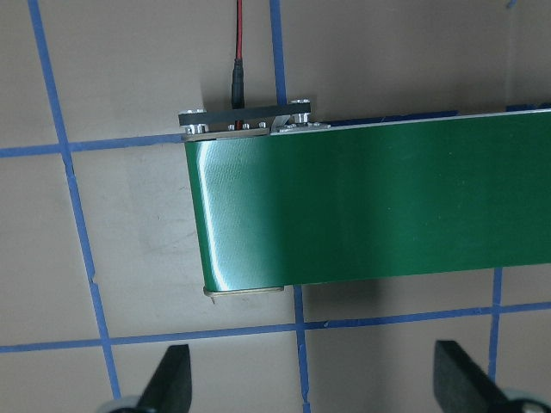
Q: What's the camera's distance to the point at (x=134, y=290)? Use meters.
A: Approximately 0.474 m.
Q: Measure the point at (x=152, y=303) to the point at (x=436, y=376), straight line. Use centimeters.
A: Approximately 39.8 cm.
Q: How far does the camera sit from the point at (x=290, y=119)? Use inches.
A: The camera is 15.4 in from the point at (x=290, y=119).
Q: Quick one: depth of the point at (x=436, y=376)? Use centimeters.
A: That's 14.3 cm.
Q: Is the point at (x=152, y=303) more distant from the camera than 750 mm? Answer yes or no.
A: No.
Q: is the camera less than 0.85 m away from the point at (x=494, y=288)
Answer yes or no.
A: Yes.
